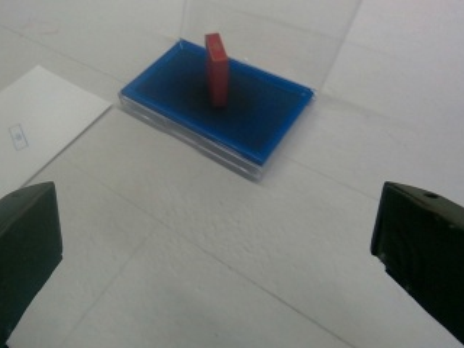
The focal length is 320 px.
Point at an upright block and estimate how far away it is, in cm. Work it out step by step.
Pixel: (215, 68)
Opposite edges: (215, 32), (219, 107)
Apparent size = √((219 − 215)² + (107 − 32)²) = 75 px
Actual size ≈ 5.3 cm
Depth = focal length × actual size / apparent size = 320 × 5.3 / 75 = 22.6 cm
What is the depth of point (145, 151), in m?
0.24
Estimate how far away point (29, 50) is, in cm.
33.1
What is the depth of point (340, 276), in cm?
18.2
